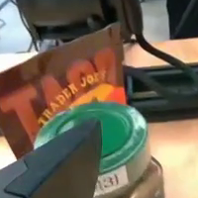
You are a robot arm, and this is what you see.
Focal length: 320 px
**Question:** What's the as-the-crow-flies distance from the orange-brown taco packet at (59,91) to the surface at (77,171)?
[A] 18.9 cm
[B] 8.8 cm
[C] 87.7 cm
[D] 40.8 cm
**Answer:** [B]

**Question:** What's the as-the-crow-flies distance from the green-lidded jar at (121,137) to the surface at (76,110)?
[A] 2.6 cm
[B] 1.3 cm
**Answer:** [A]

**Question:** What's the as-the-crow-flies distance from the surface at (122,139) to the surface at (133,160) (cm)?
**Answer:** 0.9 cm.

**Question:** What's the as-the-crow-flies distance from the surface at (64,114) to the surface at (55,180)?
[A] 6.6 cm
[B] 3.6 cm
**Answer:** [A]

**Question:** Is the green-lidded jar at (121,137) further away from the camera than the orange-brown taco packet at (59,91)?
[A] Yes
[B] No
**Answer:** [B]

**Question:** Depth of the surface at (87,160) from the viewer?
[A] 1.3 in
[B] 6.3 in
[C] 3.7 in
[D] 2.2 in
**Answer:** [C]

